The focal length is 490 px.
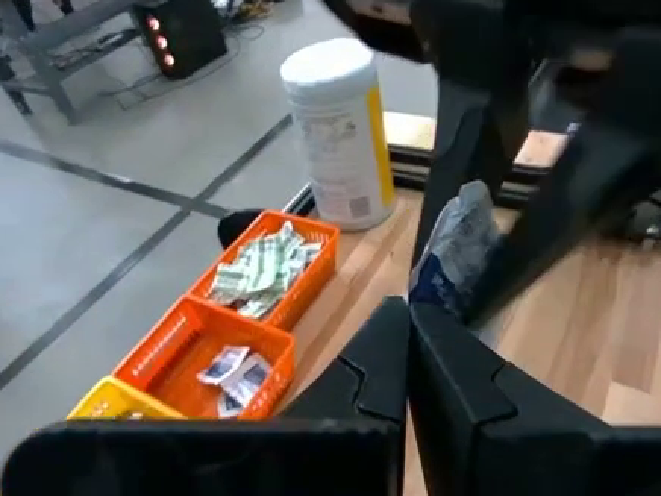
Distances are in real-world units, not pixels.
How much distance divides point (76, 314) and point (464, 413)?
2089mm

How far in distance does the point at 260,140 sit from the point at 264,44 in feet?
4.55

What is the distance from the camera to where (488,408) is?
0.06 m

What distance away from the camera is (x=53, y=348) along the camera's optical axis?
1789mm

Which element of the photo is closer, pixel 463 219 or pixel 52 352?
pixel 463 219

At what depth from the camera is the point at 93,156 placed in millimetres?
2836

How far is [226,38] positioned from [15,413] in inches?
124.10

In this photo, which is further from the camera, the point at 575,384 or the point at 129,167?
the point at 129,167

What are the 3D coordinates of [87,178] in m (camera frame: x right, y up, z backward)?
(-1.279, 0.369, -2.658)

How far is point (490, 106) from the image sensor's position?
12.5 cm

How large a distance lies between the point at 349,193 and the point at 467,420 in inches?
21.74

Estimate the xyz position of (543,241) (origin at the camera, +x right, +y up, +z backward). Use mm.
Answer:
(49, 1, -110)

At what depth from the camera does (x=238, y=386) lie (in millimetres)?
489

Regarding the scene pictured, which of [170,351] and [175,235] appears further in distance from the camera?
[175,235]

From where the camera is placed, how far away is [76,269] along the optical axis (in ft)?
6.88

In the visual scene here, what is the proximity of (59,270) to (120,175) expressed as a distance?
0.69m

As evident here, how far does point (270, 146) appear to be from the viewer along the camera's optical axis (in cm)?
251.8

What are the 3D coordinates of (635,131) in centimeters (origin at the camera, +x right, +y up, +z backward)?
(6.7, 2.6, -10.2)

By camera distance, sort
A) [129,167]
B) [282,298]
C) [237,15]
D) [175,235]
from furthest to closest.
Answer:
[237,15] > [129,167] > [175,235] > [282,298]

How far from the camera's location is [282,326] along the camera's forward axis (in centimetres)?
52.6

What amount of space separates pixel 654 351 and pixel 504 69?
434 mm

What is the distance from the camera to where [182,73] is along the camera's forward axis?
11.097 feet

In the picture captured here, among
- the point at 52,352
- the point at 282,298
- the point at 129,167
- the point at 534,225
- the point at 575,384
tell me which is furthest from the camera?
the point at 129,167
